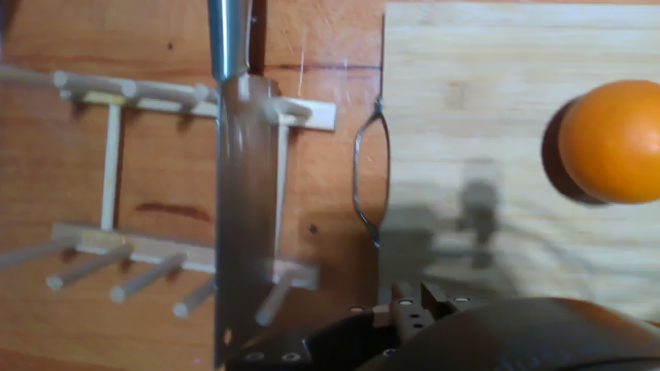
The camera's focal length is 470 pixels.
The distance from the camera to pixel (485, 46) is 334 mm.
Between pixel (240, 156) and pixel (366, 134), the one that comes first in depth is pixel (240, 156).
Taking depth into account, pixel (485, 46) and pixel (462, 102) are 42 mm apart.
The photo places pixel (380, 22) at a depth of 355 mm.
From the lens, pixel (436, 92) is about 338 mm away.
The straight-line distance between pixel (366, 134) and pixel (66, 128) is 242 mm.
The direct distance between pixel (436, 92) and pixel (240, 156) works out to 150 mm.
